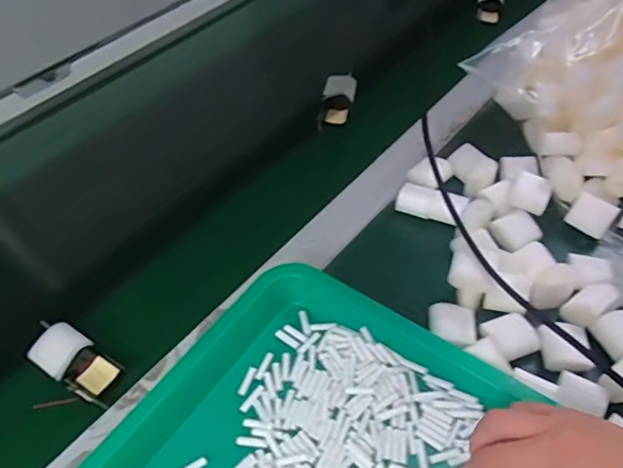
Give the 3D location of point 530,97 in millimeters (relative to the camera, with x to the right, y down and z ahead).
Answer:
(216, -135, 472)

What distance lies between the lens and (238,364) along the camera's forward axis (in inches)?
15.82

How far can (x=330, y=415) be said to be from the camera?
0.364m

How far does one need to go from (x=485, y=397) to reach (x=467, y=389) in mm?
14

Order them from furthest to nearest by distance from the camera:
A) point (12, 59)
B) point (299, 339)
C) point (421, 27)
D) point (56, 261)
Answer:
point (421, 27) → point (56, 261) → point (12, 59) → point (299, 339)

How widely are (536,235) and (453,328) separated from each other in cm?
12.6

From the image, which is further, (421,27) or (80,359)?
(421,27)

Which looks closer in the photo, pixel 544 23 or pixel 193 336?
pixel 193 336

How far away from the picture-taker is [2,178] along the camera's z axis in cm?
71.9

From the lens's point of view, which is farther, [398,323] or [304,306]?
[304,306]

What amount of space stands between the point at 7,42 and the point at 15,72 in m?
0.037

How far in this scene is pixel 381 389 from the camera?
14.58 inches

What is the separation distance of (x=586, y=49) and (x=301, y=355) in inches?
15.22

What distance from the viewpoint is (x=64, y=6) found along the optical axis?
634 mm

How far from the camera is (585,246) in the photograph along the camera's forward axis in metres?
0.439

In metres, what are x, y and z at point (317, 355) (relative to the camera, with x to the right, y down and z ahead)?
(0.006, 0.098, 0.398)

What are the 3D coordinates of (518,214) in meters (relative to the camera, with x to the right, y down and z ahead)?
(0.196, -0.018, 0.451)

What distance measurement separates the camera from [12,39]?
0.658 metres

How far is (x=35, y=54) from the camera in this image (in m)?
0.670

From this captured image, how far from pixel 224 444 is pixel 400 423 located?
0.128 meters

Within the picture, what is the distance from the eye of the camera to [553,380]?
0.350 m

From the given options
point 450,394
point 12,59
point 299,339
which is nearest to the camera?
point 450,394

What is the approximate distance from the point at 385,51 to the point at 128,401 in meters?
0.943
